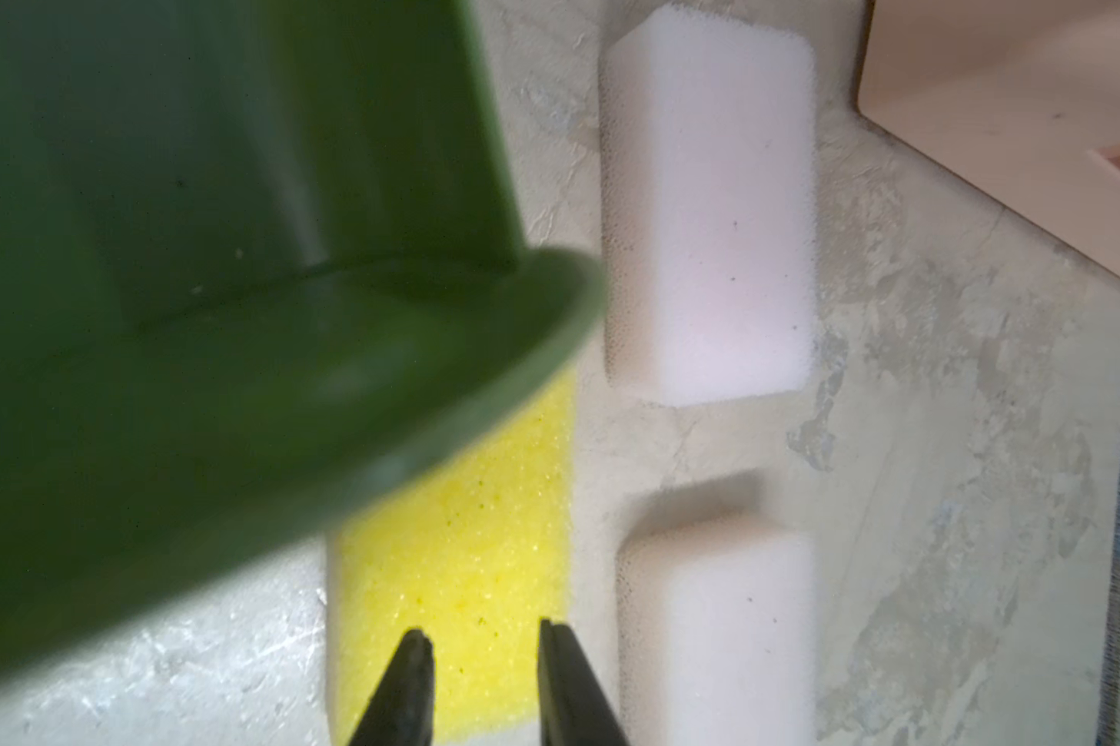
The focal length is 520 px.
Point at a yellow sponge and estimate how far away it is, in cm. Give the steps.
Position in the image: (455, 560)
Edge pixels: (330, 558), (568, 565)
Span in pixels = √((568 − 330)² + (565 − 558)²) = 238 px
True span ≈ 6.6 cm
Depth = focal length × true span ÷ span in pixels = 520 × 6.6 ÷ 238 = 14.4 cm
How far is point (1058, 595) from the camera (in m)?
0.334
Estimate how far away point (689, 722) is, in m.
0.181
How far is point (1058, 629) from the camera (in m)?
0.337
